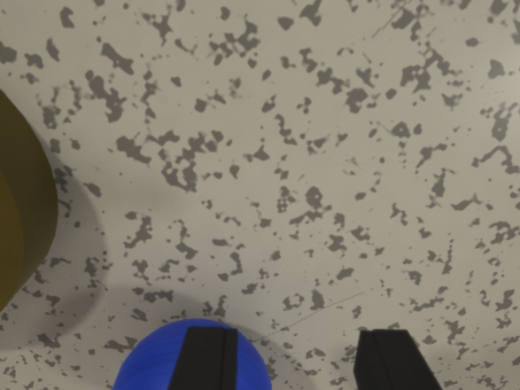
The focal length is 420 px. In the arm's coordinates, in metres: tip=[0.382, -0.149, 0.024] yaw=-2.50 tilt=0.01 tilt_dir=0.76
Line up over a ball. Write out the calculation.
Ball: at (157, 367)
Going straight down, the gripper lands at: (282, 212)
Error right in the picture ≈ -0.039 m
Error up in the picture ≈ -0.037 m
Picture right, in the arm's axes = (cos(yaw), sin(yaw)) = (cos(-2.50), sin(-2.50)) = (-0.801, -0.598)
Picture up, in the arm's axes = (-sin(yaw), cos(yaw)) = (0.598, -0.801)
Move = error right · picture right + error up · picture up = -0.039 · (-0.801, -0.598) + (-0.037) · (0.598, -0.801) = (0.009, 0.053) m
Goal = tip + move = (0.382, -0.149) + (0.009, 0.053) = (0.391, -0.096) m
Distance to move = √(0.009² + 0.053²) = 0.054 m
Lined up already (within 0.02 m)? 0.054 ≥ 0.02, so no
